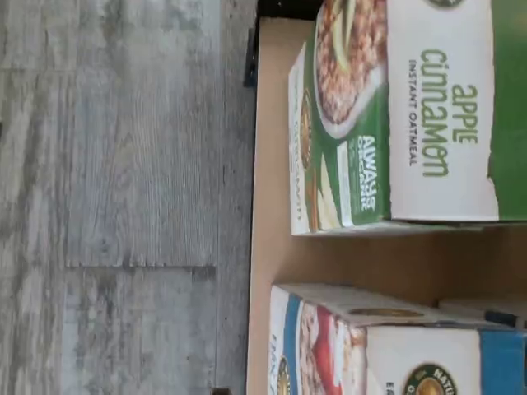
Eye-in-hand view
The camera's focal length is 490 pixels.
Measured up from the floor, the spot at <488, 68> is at 0.28 metres.
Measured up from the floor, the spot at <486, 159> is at 0.28 metres.
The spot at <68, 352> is 0.00 metres above the floor.
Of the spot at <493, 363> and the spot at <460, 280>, the spot at <460, 280> is lower.
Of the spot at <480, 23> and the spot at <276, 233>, the spot at <276, 233> is lower.
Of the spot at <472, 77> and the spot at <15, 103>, the spot at <15, 103> is lower.
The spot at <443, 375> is 0.28 metres above the floor.
